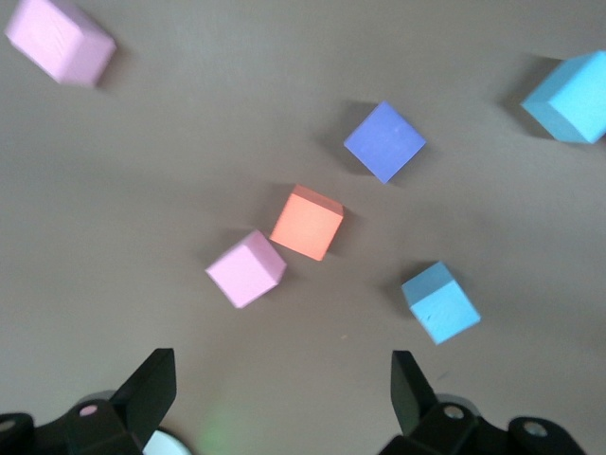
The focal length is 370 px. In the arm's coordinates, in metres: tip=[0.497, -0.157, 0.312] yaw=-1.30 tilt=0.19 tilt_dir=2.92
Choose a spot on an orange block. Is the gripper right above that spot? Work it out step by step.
Orange block: pixel (308, 223)
Going straight down, the gripper lands at: (316, 229)
Gap right in the image ≈ -0.010 m
Gap up in the image ≈ 0.007 m
Image right, in the arm's axes = (cos(yaw), sin(yaw)) = (cos(-1.30), sin(-1.30)) = (0.267, -0.964)
Image up, in the arm's axes = (-sin(yaw), cos(yaw)) = (0.964, 0.267)
Move = gap right × image right + gap up × image up = -0.010 × (0.267, -0.964) + 0.007 × (0.964, 0.267) = (0.004, 0.012) m
Target = tip + move = (0.497, -0.157) + (0.004, 0.012) = (0.501, -0.145) m
Distance to move = √(0.004² + 0.012²) = 0.013 m
Lined up (within 0.02 m)? 0.013 < 0.02, so yes
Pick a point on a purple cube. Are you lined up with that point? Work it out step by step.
Purple cube: pixel (383, 142)
Going straight down, the gripper lands at: (316, 229)
Gap right in the image ≈ 0.070 m
Gap up in the image ≈ 0.093 m
Image right, in the arm's axes = (cos(yaw), sin(yaw)) = (cos(-1.30), sin(-1.30)) = (0.267, -0.964)
Image up, in the arm's axes = (-sin(yaw), cos(yaw)) = (0.964, 0.267)
Move = gap right × image right + gap up × image up = 0.070 × (0.267, -0.964) + 0.093 × (0.964, 0.267) = (0.108, -0.043) m
Target = tip + move = (0.497, -0.157) + (0.108, -0.043) = (0.605, -0.200) m
Distance to move = √(0.108² + (-0.043)²) = 0.116 m
Lined up (within 0.02 m)? 0.116 ≥ 0.02, so no
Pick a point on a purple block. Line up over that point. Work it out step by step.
Purple block: pixel (249, 269)
Going straight down, the gripper lands at: (316, 229)
Gap right in the image ≈ -0.079 m
Gap up in the image ≈ -0.049 m
Image right, in the arm's axes = (cos(yaw), sin(yaw)) = (cos(-1.30), sin(-1.30)) = (0.267, -0.964)
Image up, in the arm's axes = (-sin(yaw), cos(yaw)) = (0.964, 0.267)
Move = gap right × image right + gap up × image up = -0.079 × (0.267, -0.964) + (-0.049) × (0.964, 0.267) = (-0.068, 0.063) m
Target = tip + move = (0.497, -0.157) + (-0.068, 0.063) = (0.429, -0.094) m
Distance to move = √((-0.068)² + 0.063²) = 0.093 m
Lined up before the move (within 0.02 m)? 0.093 ≥ 0.02, so no
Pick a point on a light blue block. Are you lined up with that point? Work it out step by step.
Light blue block: pixel (438, 302)
Going straight down, the gripper lands at: (316, 229)
Gap right in the image ≈ 0.139 m
Gap up in the image ≈ -0.086 m
Image right, in the arm's axes = (cos(yaw), sin(yaw)) = (cos(-1.30), sin(-1.30)) = (0.267, -0.964)
Image up, in the arm's axes = (-sin(yaw), cos(yaw)) = (0.964, 0.267)
Move = gap right × image right + gap up × image up = 0.139 × (0.267, -0.964) + (-0.086) × (0.964, 0.267) = (-0.046, -0.157) m
Target = tip + move = (0.497, -0.157) + (-0.046, -0.157) = (0.451, -0.314) m
Distance to move = √((-0.046)² + (-0.157)²) = 0.164 m
Lined up (within 0.02 m)? 0.164 ≥ 0.02, so no
